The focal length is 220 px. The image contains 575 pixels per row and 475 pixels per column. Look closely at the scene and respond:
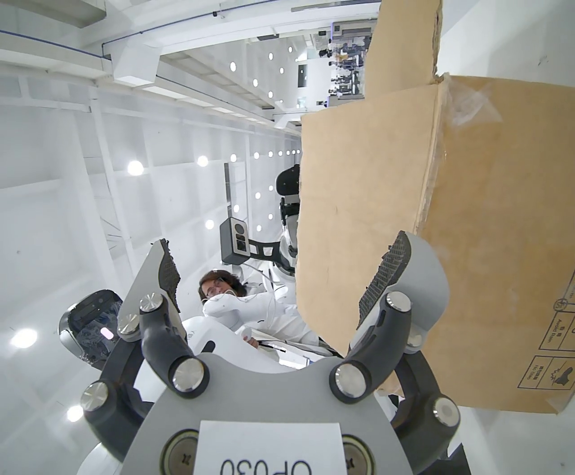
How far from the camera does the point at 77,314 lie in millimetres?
536

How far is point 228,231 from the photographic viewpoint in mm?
318
